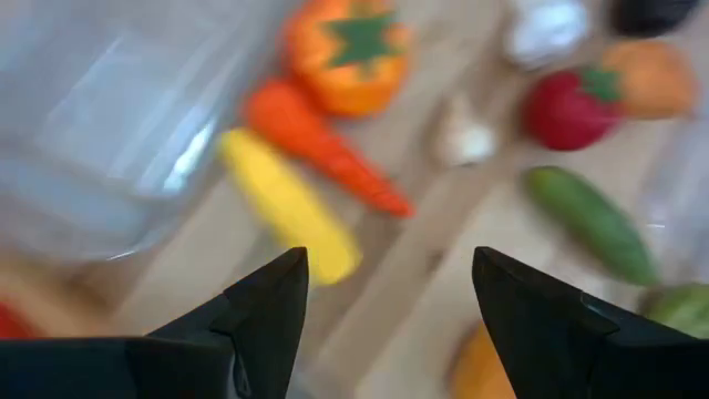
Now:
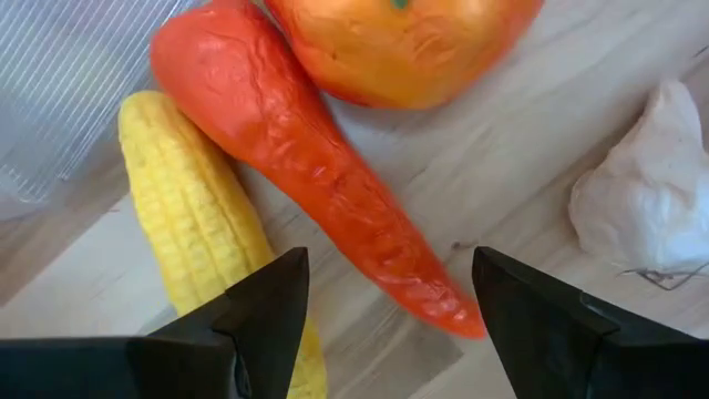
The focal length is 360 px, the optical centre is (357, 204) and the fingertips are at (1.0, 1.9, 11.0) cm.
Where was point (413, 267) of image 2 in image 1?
[377, 186]
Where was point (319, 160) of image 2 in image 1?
[330, 148]
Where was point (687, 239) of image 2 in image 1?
[471, 146]
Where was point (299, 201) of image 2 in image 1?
[323, 169]
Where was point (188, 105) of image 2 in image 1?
[268, 133]
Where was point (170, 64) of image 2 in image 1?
[258, 114]
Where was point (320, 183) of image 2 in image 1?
[333, 158]
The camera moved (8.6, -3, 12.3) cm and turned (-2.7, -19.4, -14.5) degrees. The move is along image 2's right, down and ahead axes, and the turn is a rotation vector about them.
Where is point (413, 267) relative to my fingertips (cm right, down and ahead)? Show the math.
In image 1: (377, 186)
Lens distortion: small
With the camera's turn undone = (377, 186) rotated by (2.7, 19.4, 14.5) degrees = (512, 189)
Parallax in x = 512 - 413 = 99 px
Pixels from centre = 512 - 357 = 155 px
Depth = (focal length * move right - pixels from centre * move ahead) / parallax = (360 * 8.6 - 155 * 12.3) / 99 = (3096 - 1906.5) / 99 = 1189.5 / 99 = 12.0 cm
Right of the camera = (x - centre x) * depth / focal length = (413 - 357) * 12.0 / 360 = 1.9 cm
Down from the camera = (y - centre y) * depth / focal length = (267 - 204) * 12.0 / 360 = 2.1 cm
Offset = (right, down, depth) - fingertips = (1.9, 2.1, 12.0) - (1.0, 1.9, 11.0) = (0.9, 0.2, 1.0) cm
Between the fingers? maybe
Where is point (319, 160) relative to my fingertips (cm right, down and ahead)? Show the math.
In image 1: (330, 148)
Lens distortion: small
With the camera's turn undone = (330, 148) rotated by (2.7, 19.4, 14.5) degrees = (471, 139)
Parallax in x = 471 - 319 = 152 px
Pixels from centre = 471 - 357 = 114 px
Depth = (focal length * move right - pixels from centre * move ahead) / parallax = (360 * 8.6 - 114 * 12.3) / 152 = (3096 - 1402.2) / 152 = 1693.8 / 152 = 11.1 cm
Right of the camera = (x - centre x) * depth / focal length = (319 - 357) * 11.1 / 360 = -1.2 cm
Down from the camera = (y - centre y) * depth / focal length = (160 - 204) * 11.1 / 360 = -1.4 cm
Offset = (right, down, depth) - fingertips = (-1.2, -1.4, 11.1) - (1.0, 1.9, 11.0) = (-2.2, -3.3, 0.1) cm
Between the fingers? no
